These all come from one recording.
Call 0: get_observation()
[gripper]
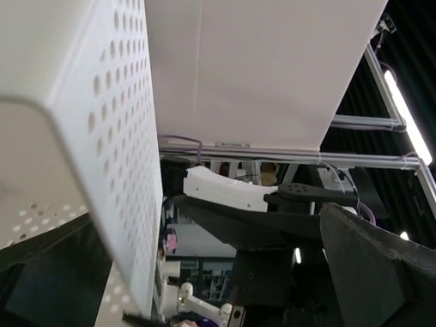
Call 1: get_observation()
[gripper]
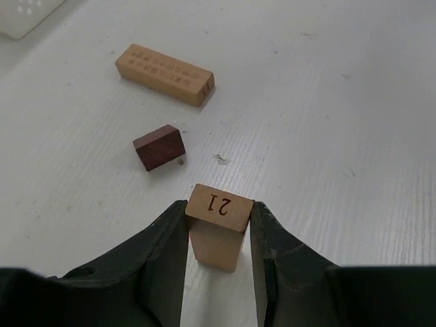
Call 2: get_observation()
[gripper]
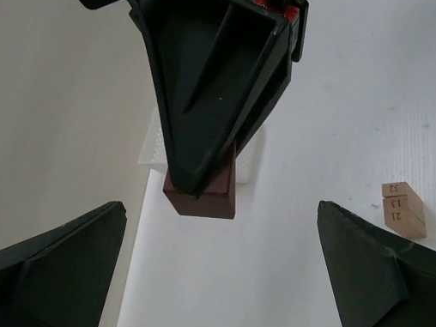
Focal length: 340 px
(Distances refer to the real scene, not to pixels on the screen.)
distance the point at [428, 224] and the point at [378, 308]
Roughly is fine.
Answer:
35 centimeters
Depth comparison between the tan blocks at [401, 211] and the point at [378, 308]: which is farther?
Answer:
the tan blocks at [401, 211]
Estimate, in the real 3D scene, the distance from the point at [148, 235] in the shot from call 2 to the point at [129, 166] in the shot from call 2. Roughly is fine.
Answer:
16 centimeters
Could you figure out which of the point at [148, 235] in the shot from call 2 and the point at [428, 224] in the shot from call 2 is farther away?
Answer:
the point at [148, 235] in the shot from call 2
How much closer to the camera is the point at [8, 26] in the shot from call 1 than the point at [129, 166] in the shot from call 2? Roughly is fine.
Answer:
46 centimeters
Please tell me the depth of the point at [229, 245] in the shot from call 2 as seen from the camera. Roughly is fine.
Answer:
56 centimeters
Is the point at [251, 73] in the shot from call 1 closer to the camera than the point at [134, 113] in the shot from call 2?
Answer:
yep
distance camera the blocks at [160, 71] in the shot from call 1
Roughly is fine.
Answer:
26 centimeters
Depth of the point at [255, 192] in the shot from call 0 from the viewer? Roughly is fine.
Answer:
58 centimeters
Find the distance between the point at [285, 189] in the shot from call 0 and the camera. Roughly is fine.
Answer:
55 centimeters
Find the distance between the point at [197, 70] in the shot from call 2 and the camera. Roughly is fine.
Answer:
15 centimeters
